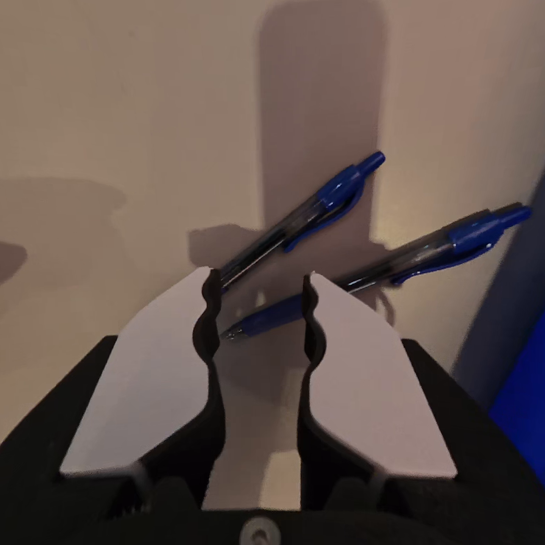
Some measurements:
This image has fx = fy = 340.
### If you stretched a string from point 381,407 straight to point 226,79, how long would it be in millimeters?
Around 139 mm, point to point.

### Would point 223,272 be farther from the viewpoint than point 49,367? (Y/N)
N

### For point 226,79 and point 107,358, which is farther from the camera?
That would be point 226,79.

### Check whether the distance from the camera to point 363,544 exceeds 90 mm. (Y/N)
N

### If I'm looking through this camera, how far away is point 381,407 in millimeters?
Its depth is about 72 mm.

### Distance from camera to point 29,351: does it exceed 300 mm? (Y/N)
N

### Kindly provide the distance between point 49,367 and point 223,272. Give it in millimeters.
Estimated: 144 mm.

